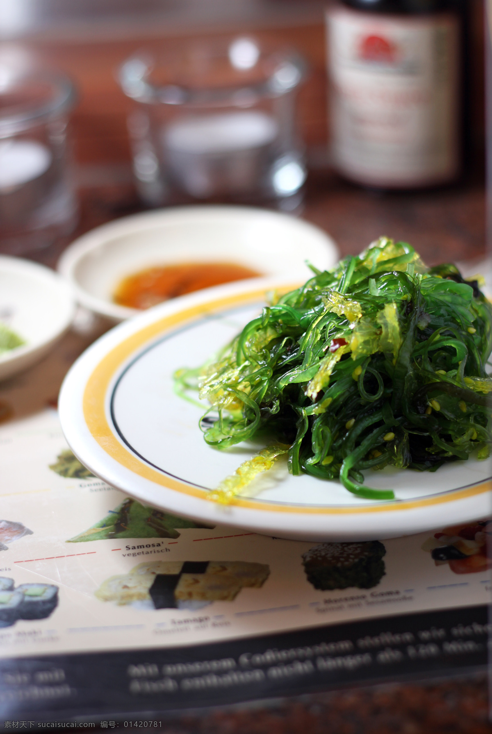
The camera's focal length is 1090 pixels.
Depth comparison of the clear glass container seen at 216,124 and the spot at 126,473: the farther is the clear glass container seen at 216,124.
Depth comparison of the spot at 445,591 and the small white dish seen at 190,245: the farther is the small white dish seen at 190,245.
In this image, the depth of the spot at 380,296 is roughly twenty-eight centimetres.
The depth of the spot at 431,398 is twenty-seven centimetres.
